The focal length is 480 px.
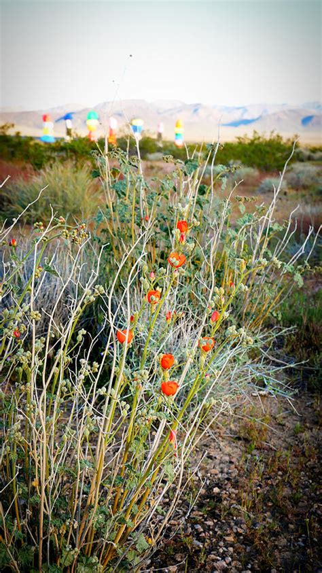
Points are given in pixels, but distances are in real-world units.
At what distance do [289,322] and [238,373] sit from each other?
0.87 metres

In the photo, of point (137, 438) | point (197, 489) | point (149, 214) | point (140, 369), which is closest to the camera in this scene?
point (140, 369)

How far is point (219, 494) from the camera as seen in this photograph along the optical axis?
171 centimetres

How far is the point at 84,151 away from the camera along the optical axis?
9.35 m

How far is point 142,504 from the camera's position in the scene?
3.69ft

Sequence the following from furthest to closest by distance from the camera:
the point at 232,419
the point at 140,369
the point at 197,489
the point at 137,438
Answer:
the point at 232,419
the point at 197,489
the point at 137,438
the point at 140,369

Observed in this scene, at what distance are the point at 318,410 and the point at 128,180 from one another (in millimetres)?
1379

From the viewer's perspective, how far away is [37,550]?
1.17 m

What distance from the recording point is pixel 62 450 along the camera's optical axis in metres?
1.10

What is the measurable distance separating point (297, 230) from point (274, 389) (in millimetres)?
3701

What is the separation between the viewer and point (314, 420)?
2.20 metres

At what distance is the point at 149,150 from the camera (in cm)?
1590

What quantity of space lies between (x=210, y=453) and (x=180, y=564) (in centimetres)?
58

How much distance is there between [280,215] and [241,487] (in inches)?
211

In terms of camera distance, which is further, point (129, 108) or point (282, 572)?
point (129, 108)

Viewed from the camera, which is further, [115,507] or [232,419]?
[232,419]

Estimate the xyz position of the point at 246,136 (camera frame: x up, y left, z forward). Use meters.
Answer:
(4.68, -2.66, 15.05)

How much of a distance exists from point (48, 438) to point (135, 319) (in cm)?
39

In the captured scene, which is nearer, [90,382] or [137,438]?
[137,438]

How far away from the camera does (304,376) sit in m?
2.52

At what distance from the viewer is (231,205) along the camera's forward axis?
7.45 feet

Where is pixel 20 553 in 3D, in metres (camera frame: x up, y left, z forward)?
(-0.58, 0.30, 1.05)

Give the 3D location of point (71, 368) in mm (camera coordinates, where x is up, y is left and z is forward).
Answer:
(-384, 421, 2277)
